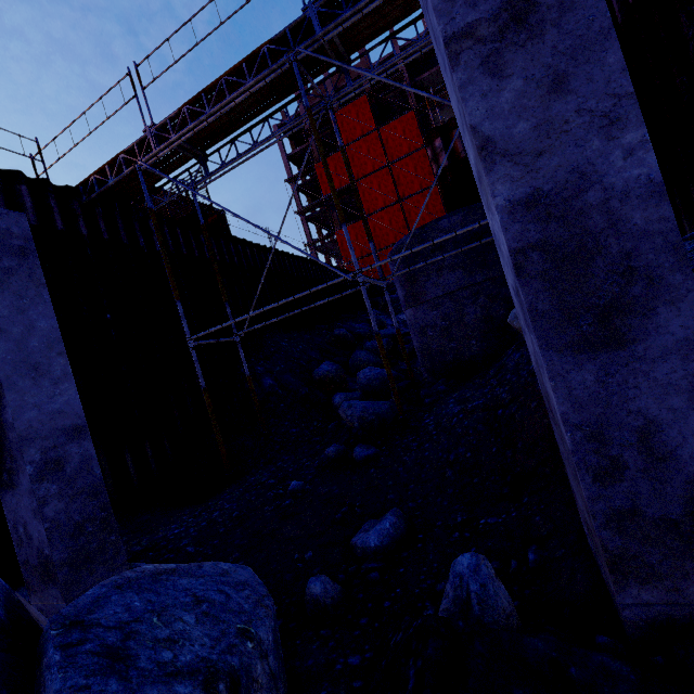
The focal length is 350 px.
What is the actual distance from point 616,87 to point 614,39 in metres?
0.19

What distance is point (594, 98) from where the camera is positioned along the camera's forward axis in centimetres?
146

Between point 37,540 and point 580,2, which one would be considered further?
point 37,540

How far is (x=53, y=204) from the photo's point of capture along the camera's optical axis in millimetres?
7797

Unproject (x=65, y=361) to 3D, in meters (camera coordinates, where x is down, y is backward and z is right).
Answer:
(0.16, -3.82, -3.09)

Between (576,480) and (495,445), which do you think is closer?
(576,480)

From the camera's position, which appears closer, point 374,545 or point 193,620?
point 193,620

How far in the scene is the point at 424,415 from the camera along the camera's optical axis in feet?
20.1

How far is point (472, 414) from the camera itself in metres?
4.76

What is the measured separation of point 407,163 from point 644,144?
128 ft

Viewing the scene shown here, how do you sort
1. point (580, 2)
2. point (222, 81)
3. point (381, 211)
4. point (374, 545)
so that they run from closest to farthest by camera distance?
point (580, 2)
point (374, 545)
point (222, 81)
point (381, 211)

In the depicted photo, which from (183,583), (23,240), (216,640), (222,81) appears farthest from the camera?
(222,81)

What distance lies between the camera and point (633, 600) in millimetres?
1581

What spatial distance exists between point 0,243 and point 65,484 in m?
2.56

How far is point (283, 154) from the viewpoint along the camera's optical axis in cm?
4275

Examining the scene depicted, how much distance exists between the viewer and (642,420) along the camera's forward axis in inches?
59.2

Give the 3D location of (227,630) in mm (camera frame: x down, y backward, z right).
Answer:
(1455, -1780, -615)

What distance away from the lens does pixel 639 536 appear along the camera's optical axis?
1549 mm

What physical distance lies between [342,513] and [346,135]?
137 feet

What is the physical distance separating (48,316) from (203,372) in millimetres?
6814

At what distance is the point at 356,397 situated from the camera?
8883mm

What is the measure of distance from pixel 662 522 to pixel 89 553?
15.3ft

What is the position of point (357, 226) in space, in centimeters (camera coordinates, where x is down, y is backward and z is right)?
(-1333, -3825, 114)
